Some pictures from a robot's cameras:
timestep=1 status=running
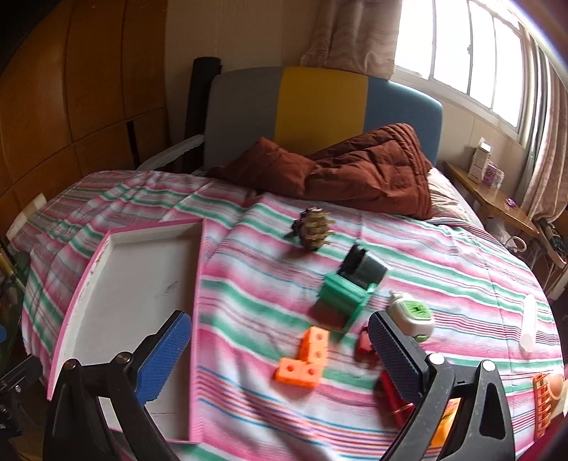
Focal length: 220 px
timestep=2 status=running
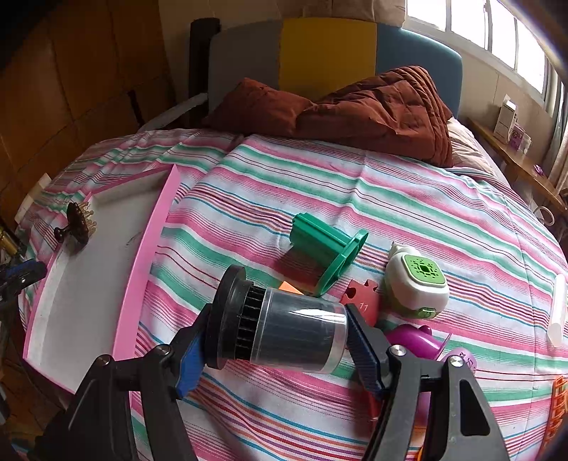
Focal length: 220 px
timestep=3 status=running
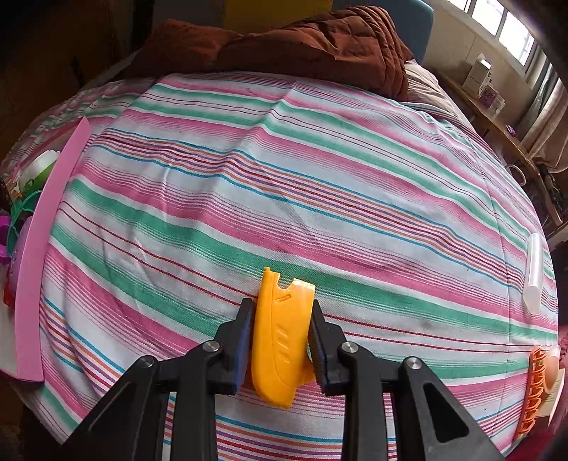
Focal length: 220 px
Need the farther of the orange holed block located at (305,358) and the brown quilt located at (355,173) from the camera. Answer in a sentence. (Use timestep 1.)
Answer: Between the brown quilt located at (355,173) and the orange holed block located at (305,358), the one that lies farther from the camera is the brown quilt.
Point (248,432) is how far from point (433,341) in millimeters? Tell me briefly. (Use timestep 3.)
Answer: The straight-line distance between point (433,341) and point (248,432) is 139 mm.
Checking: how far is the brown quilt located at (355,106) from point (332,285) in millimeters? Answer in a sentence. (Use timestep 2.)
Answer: In the real scene, the brown quilt located at (355,106) and point (332,285) are separated by 317 mm, point to point.
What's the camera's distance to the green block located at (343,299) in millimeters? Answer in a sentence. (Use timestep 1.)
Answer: The green block located at (343,299) lies at roughly 238 mm from the camera.
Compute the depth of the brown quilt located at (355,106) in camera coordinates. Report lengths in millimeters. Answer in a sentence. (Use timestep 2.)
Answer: Relative to the camera, the brown quilt located at (355,106) sits at a depth of 306 mm.
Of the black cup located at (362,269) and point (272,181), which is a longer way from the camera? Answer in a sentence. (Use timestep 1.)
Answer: Between the black cup located at (362,269) and point (272,181), the object deeper in the scene is point (272,181).
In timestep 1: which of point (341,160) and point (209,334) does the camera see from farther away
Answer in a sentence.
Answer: Of point (341,160) and point (209,334), the more remote from the camera is point (341,160).
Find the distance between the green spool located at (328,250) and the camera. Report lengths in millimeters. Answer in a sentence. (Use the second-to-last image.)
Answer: The camera sees the green spool located at (328,250) at a depth of 174 mm.
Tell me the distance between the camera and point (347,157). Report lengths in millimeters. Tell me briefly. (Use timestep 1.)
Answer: In camera coordinates, point (347,157) has a depth of 499 mm.
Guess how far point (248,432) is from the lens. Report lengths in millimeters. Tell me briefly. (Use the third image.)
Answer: In camera coordinates, point (248,432) has a depth of 89 mm.
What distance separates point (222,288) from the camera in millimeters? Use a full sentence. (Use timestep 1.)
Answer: The distance between the camera and point (222,288) comes out to 251 mm.
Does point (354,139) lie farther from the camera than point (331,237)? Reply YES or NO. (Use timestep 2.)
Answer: YES
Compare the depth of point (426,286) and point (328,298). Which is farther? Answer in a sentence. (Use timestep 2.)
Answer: When point (426,286) and point (328,298) are compared by camera distance, the farther is point (328,298).
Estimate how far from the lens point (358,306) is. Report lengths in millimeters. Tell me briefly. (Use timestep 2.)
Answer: Measured from the camera, point (358,306) is 159 mm away.
